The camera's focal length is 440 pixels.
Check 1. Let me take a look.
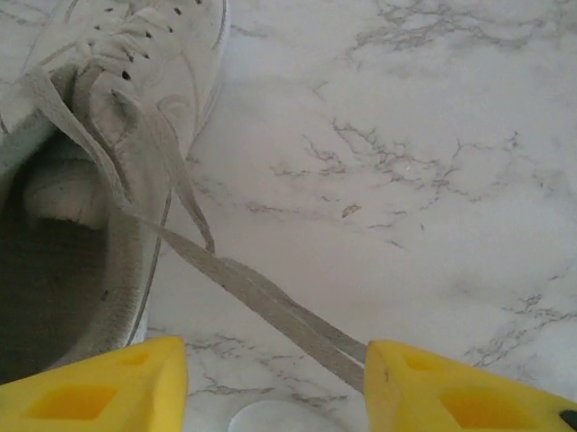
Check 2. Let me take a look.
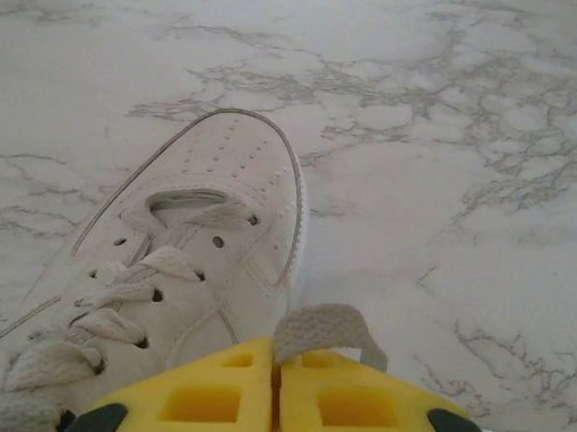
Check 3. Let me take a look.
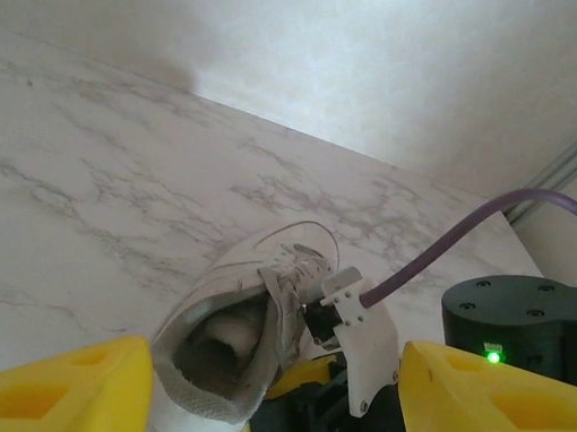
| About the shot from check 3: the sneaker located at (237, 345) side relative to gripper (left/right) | Left |
